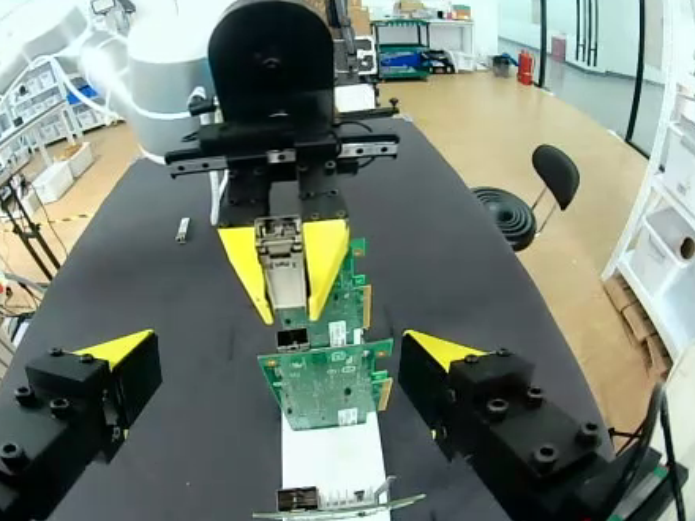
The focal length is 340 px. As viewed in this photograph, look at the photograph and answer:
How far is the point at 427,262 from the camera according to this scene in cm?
39.4

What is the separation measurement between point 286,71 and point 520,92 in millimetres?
3970

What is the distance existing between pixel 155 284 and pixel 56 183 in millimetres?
2940

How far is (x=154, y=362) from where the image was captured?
0.321ft

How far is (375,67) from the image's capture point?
9.468ft

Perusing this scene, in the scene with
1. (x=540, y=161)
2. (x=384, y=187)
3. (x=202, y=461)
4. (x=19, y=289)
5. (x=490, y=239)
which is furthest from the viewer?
(x=19, y=289)

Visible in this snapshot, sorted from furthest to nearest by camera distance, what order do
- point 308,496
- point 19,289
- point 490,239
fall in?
point 19,289
point 490,239
point 308,496

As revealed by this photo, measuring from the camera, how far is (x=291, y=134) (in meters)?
0.17

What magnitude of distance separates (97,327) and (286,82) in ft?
1.23

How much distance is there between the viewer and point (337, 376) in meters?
0.17

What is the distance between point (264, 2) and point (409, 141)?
0.55 m

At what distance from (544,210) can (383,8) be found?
10.416 feet

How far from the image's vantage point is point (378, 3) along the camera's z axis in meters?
3.10

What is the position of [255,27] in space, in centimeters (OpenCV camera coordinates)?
(-4.3, -11.7, 13.3)

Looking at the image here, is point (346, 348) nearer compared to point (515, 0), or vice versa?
point (346, 348)

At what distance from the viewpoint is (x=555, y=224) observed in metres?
1.54

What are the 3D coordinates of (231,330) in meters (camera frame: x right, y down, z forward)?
(-0.120, 0.077, 0.334)

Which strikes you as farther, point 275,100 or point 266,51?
point 275,100

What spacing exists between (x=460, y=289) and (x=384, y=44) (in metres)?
3.81

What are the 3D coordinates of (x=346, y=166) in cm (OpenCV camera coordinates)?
(0.0, -5.5, 18.9)

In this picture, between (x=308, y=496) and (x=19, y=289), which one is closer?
(x=308, y=496)

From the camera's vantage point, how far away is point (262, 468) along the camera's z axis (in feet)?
0.76

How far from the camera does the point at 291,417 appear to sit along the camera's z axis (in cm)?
21.2
